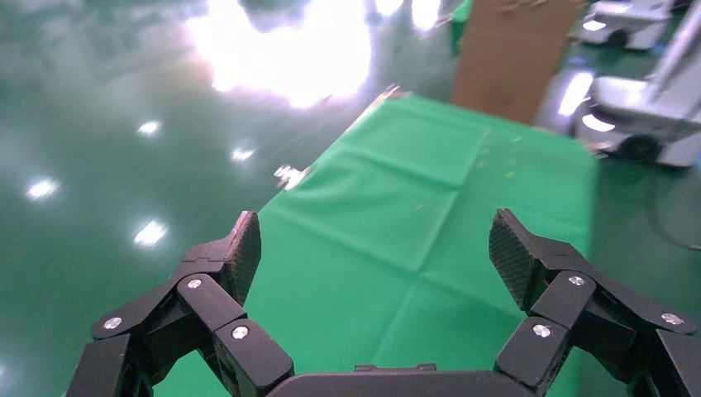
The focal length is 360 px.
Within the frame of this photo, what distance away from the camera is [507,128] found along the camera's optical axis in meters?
0.969

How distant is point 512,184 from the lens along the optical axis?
0.800m

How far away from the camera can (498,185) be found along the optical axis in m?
0.794

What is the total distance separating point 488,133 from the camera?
0.942m

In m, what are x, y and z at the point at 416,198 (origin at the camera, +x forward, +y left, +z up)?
(0.740, -0.133, 0.008)

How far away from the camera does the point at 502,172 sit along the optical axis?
830mm

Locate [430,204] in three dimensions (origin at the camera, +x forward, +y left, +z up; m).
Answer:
(0.731, -0.160, -0.004)

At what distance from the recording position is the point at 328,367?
488 mm

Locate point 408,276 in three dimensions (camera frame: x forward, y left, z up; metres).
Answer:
(0.605, -0.096, -0.124)

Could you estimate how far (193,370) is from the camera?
46.8 cm

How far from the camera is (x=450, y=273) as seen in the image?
619mm

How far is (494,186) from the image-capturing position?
0.792 m
